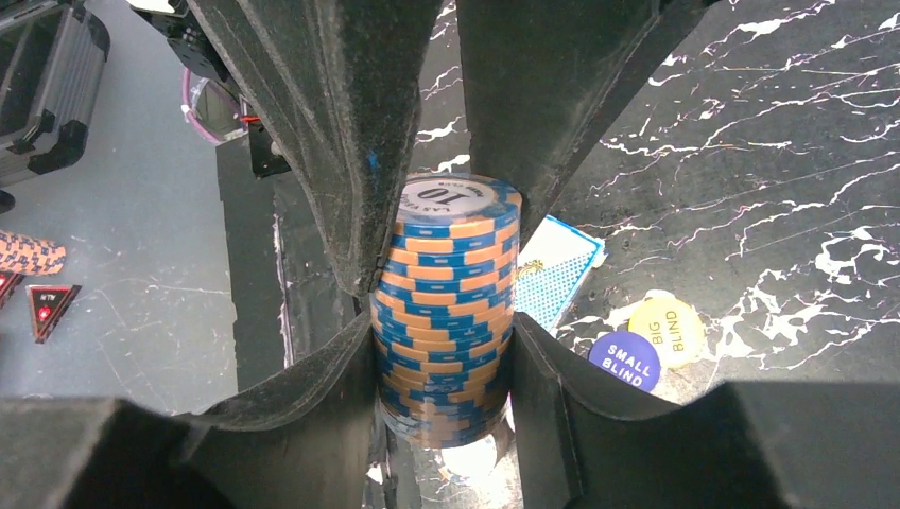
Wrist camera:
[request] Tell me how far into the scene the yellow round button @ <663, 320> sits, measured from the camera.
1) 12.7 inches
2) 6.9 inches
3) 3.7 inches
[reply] 1
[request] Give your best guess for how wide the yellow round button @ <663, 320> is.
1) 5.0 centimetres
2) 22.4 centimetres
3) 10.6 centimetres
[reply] 1
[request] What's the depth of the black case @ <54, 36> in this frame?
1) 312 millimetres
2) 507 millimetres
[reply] 2
